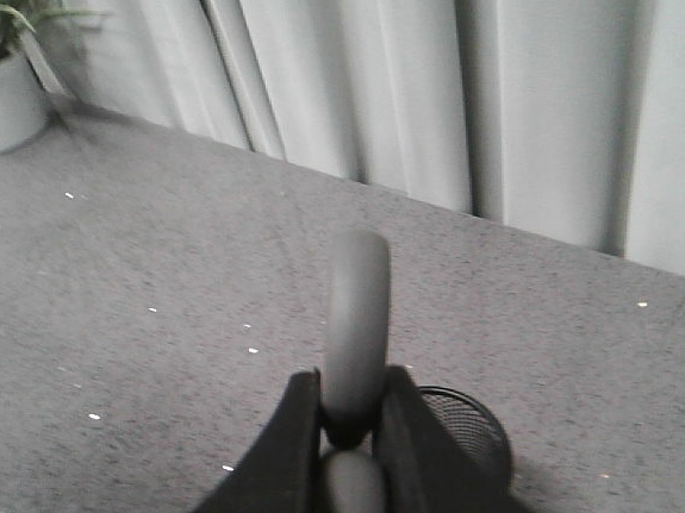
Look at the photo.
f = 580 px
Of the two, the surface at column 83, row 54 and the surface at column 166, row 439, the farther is the surface at column 83, row 54.
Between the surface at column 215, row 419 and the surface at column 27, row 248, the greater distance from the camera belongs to the surface at column 27, row 248.
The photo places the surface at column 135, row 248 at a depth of 0.67 metres.
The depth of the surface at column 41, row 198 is 0.80 metres.
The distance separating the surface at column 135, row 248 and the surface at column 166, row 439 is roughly 0.28 metres.
